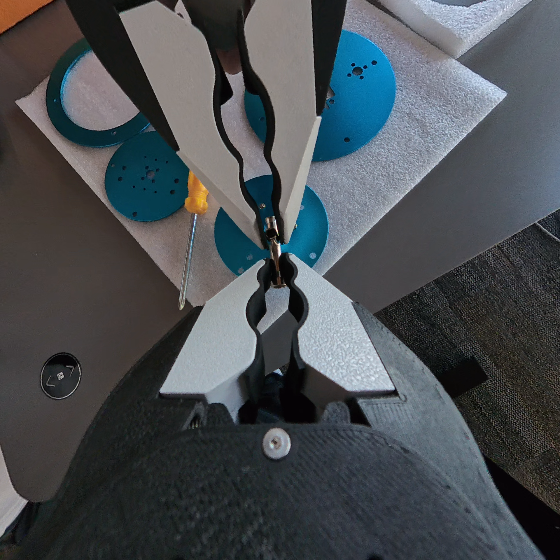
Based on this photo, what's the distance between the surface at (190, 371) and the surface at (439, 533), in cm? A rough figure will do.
6 cm.
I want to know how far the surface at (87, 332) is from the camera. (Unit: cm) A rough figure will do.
19 cm.
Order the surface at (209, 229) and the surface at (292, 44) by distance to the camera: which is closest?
The surface at (292, 44).
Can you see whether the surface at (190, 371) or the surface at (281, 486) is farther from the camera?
The surface at (190, 371).
